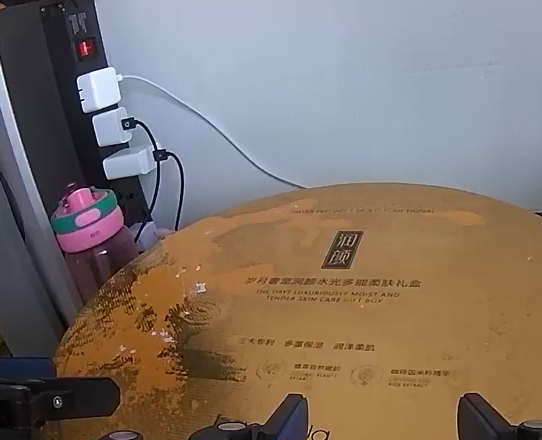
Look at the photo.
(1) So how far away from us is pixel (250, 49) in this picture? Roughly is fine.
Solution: I'd estimate 0.61 m.
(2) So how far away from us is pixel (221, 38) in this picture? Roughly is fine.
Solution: I'd estimate 0.62 m.
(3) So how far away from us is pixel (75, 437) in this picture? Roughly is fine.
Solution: I'd estimate 0.21 m.
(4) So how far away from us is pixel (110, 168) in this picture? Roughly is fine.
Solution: I'd estimate 0.62 m.
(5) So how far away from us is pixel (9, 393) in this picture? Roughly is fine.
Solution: I'd estimate 0.16 m.
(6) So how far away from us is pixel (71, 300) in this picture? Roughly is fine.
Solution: I'd estimate 0.62 m.
